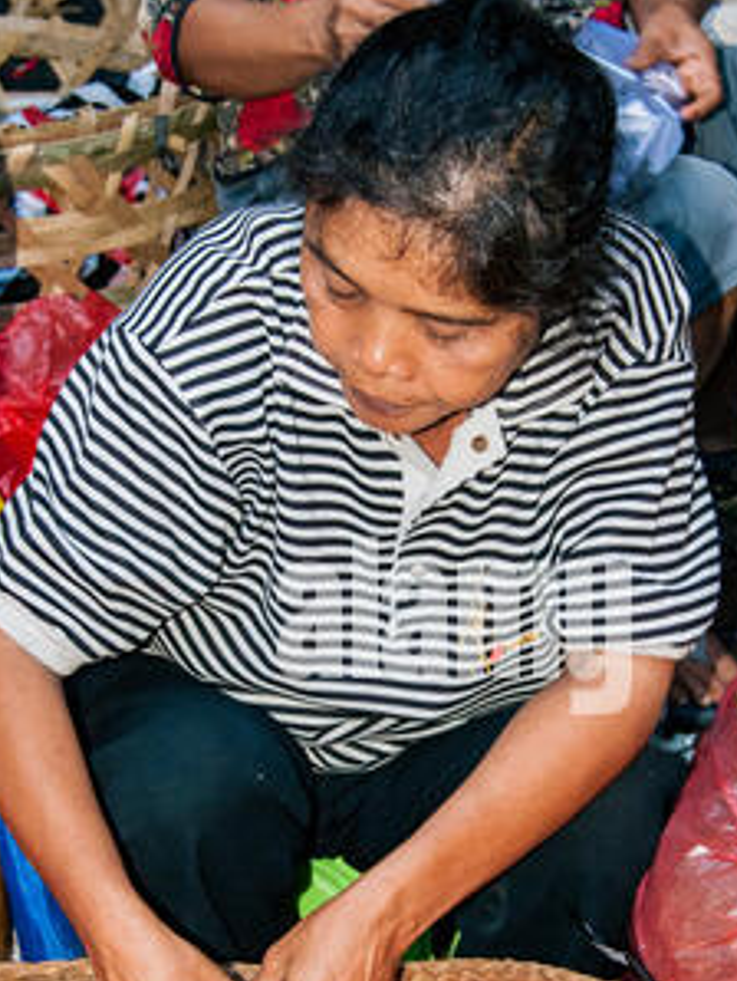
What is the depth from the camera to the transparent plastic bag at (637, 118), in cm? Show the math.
Edges: (600, 20), (642, 187)
Actual span across the line of sight ≈ 28.7 cm
Apparent span = √((642 - 600)² + (187 - 20)²) = 172 px
Focal length ≈ 1710 px
Depth = focal length · actual span / apparent span = 1710 · 28.7 / 172 = 285.3 cm
